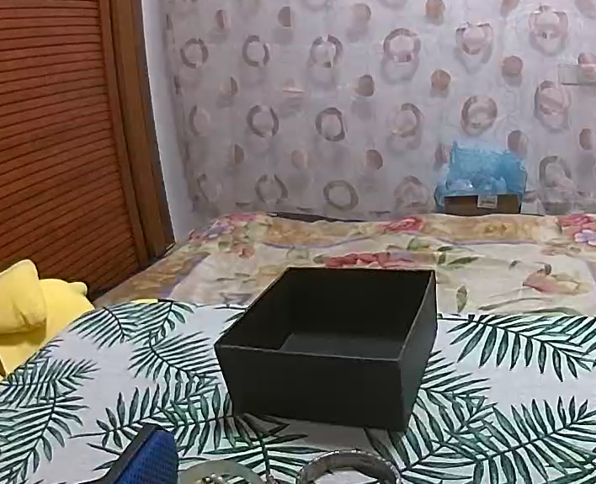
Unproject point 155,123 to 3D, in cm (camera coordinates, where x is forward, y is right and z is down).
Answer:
(248.0, -72.0, -59.0)

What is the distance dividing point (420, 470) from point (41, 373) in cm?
36.8

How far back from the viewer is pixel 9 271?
0.785m

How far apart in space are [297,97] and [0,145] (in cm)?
144.0

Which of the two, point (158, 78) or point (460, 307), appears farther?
point (158, 78)

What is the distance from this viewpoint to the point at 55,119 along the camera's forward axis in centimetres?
119.8

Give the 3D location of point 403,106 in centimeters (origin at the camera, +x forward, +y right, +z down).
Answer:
(211.4, 43.1, -57.7)

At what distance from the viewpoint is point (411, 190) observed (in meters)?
2.216

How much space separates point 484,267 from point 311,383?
98.9cm

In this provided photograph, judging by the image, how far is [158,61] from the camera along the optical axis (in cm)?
238.3

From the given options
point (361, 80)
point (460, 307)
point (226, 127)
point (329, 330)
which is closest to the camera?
point (329, 330)

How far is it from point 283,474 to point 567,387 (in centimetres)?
20.1

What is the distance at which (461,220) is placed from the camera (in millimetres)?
1485

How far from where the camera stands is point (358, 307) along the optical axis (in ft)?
1.388

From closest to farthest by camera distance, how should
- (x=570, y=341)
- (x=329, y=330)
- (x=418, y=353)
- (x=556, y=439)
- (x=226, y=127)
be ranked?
(x=556, y=439) < (x=418, y=353) < (x=570, y=341) < (x=329, y=330) < (x=226, y=127)

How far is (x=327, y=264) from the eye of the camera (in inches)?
54.18

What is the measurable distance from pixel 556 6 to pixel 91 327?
2.038 m

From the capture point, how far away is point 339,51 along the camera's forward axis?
6.948ft

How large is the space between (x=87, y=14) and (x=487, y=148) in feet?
5.266

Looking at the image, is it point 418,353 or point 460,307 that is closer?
point 418,353

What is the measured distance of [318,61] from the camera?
84.93 inches

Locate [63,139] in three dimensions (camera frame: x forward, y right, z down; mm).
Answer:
(1235, -614, -271)
